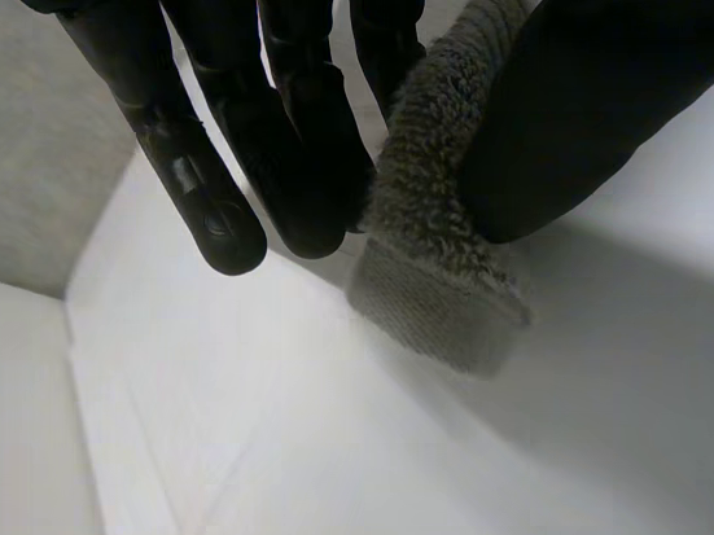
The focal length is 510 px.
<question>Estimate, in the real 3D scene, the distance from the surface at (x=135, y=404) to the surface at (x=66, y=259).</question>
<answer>0.394 meters</answer>
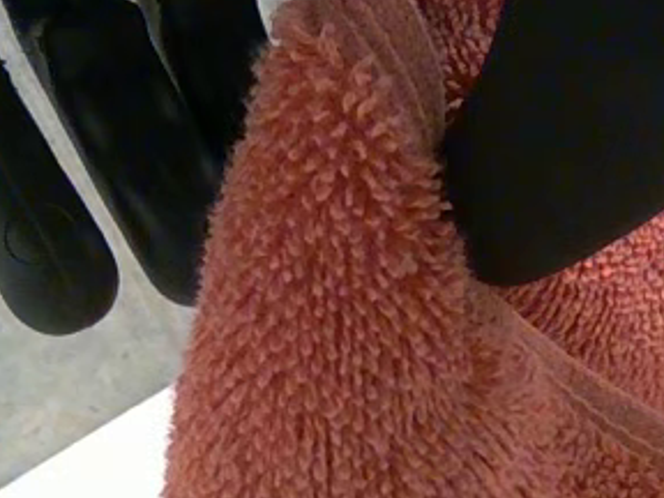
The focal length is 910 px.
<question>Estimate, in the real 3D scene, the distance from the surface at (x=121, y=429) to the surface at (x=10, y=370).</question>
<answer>0.092 meters</answer>
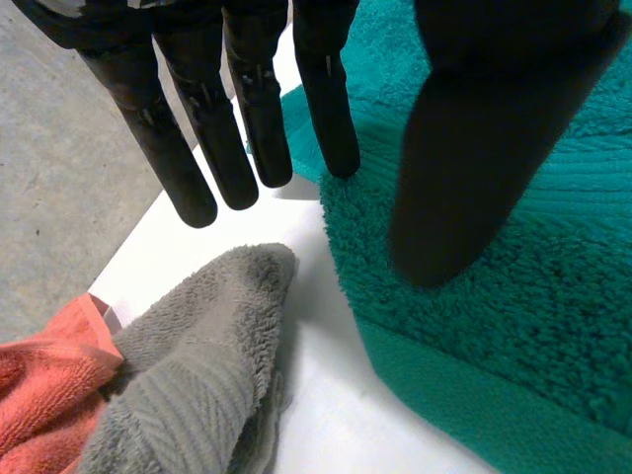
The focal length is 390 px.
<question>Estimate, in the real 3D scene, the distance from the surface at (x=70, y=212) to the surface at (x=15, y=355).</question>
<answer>0.413 meters</answer>
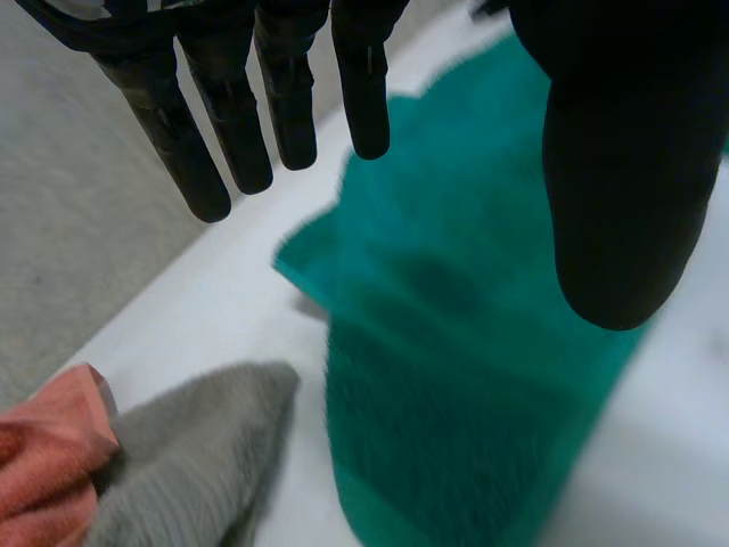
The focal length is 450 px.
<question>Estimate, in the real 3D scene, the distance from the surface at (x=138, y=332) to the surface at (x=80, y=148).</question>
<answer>0.275 meters</answer>
